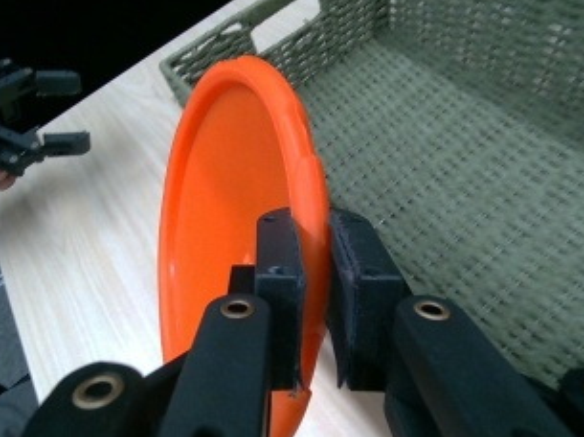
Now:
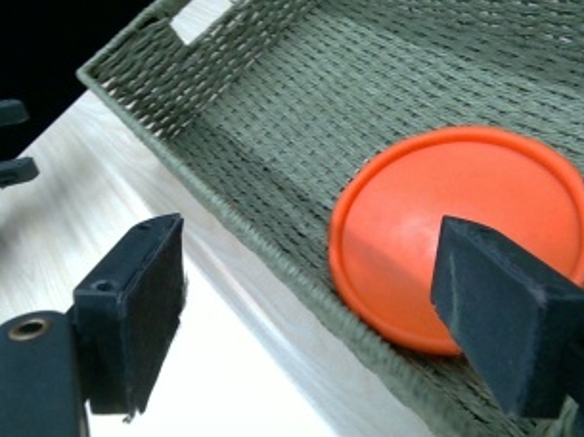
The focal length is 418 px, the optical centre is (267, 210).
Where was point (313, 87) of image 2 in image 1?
[367, 114]
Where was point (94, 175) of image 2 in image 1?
[133, 157]
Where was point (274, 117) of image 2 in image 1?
[328, 136]
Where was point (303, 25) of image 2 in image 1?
[360, 53]
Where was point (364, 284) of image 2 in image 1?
hidden
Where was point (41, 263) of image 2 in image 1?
[73, 236]
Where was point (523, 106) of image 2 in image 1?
[562, 169]
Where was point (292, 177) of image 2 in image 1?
[345, 196]
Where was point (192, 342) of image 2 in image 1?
hidden
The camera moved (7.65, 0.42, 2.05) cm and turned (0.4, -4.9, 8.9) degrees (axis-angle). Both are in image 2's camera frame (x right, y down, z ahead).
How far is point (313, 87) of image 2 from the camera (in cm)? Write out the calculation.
In image 1: (367, 114)
Lens distortion: small
With the camera's turn undone = (367, 114) rotated by (-0.4, 4.9, -8.9) degrees = (389, 97)
Parallax in x = 389 - 313 = 76 px
Pixels from centre = 389 - 267 = 122 px
Depth = (focal length · move right - pixels from centre · move ahead) / parallax = (418 · 7.65 - 122 · 2.05) / 76 = (3197.7 - 250.1) / 76 = 2947.6 / 76 = 38.8 cm
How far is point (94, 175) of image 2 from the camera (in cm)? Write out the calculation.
In image 1: (133, 157)
Lens distortion: small
With the camera's turn undone = (133, 157) rotated by (-0.4, 4.9, -8.9) degrees = (165, 179)
Parallax in x = 165 - 94 = 71 px
Pixels from centre = 165 - 267 = -102 px
Depth = (focal length · move right - pixels from centre · move ahead) / parallax = (418 · 7.65 - (-102) · 2.05) / 71 = (3197.7 - (-209.1)) / 71 = 3406.8 / 71 = 48.0 cm
